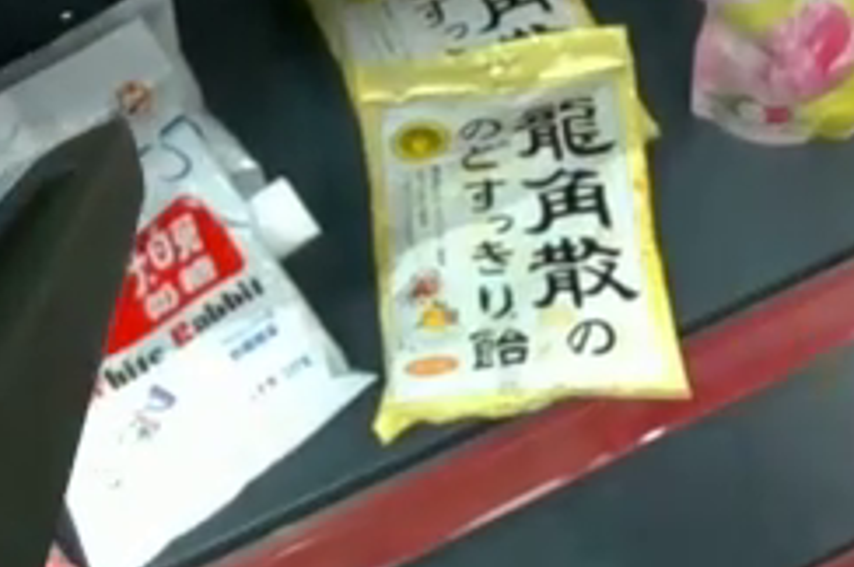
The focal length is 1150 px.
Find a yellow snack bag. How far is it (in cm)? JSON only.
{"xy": [519, 264], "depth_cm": 49.8}
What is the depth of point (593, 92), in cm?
54.3
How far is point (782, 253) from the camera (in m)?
0.524
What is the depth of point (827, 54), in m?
0.497
